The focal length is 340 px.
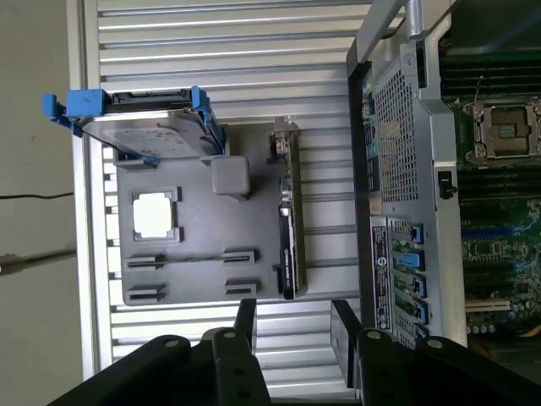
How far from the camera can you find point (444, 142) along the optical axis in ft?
0.75

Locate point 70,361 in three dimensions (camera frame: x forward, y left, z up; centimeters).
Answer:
(122.0, 74.0, -57.2)

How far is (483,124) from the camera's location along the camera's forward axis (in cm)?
37.6

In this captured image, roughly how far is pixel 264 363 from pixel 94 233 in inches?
10.09

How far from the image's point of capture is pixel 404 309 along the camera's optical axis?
31.0 centimetres

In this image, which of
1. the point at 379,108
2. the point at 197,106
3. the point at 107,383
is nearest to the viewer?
the point at 107,383

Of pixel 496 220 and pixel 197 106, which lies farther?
pixel 496 220

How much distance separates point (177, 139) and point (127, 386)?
25.4cm

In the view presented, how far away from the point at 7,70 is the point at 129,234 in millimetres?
1325

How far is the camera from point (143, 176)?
0.39 m

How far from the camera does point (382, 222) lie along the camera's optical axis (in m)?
0.38

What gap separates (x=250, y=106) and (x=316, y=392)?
0.35 meters

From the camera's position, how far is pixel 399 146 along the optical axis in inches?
11.39

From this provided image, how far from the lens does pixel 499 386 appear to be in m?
0.08

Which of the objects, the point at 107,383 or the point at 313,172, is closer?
the point at 107,383

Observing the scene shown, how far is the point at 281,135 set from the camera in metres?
0.32

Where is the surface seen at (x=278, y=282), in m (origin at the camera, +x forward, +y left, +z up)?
(0.355, -0.008, -0.081)

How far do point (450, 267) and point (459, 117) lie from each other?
0.753ft

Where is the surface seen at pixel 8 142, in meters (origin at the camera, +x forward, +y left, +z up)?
(1.249, 0.992, 0.242)

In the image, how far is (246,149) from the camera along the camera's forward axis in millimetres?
395

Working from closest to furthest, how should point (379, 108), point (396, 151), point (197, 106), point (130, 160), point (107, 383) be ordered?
1. point (107, 383)
2. point (197, 106)
3. point (396, 151)
4. point (379, 108)
5. point (130, 160)

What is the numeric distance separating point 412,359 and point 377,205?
0.26 meters
